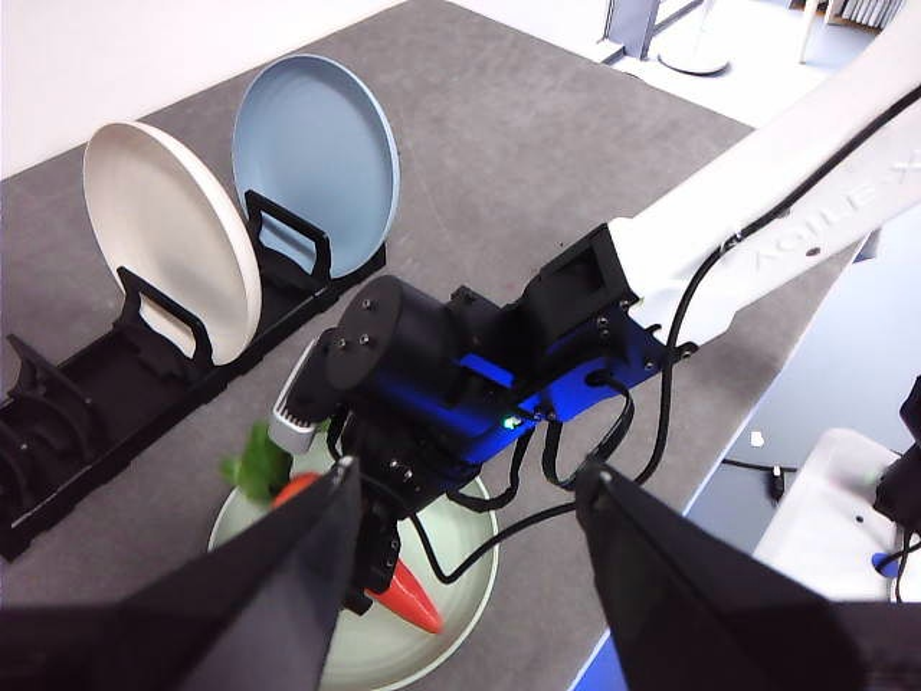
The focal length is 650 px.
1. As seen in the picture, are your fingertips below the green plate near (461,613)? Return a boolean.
false
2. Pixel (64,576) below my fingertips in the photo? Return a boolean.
true
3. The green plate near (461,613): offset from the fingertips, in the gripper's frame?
0.7 centimeters to the left, 25.8 centimeters down and 24.2 centimeters forward
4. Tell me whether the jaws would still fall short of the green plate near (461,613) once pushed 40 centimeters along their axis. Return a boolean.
false
